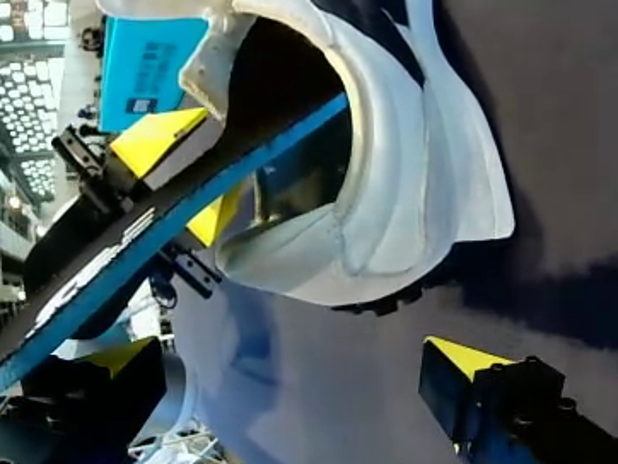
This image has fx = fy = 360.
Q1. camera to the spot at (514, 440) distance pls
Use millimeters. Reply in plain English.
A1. Somewhere near 53 mm.

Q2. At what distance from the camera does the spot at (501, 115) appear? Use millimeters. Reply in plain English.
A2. Maybe 149 mm.

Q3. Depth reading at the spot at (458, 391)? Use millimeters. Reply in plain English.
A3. Around 83 mm.

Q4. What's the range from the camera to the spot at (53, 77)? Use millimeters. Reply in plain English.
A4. 5120 mm or so.

